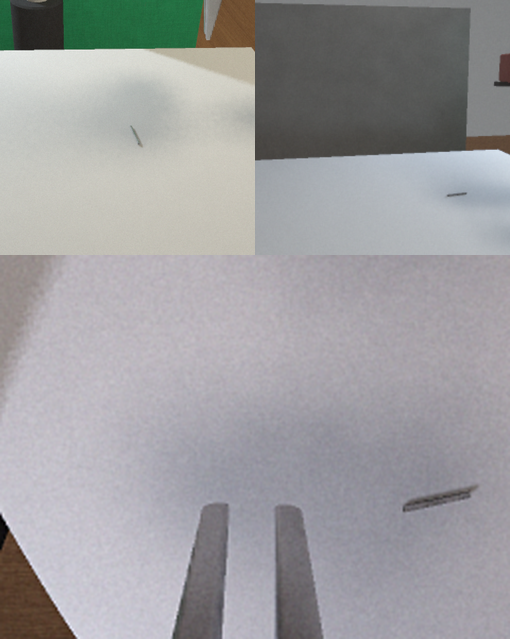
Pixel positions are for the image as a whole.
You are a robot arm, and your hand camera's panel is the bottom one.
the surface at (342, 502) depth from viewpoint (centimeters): 26.5
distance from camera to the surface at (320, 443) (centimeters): 24.3
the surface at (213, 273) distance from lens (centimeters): 19.5
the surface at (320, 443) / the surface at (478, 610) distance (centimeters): 17.3
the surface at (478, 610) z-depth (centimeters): 32.6
